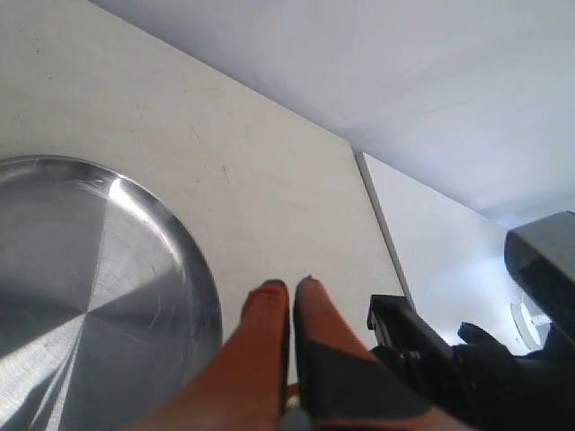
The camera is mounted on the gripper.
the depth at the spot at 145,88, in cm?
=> Around 45.1 cm.
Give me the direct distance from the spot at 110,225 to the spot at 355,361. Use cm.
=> Around 31.3 cm.
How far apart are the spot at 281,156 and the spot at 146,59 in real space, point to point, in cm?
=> Around 20.9 cm.
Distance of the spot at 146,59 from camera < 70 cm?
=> Yes.
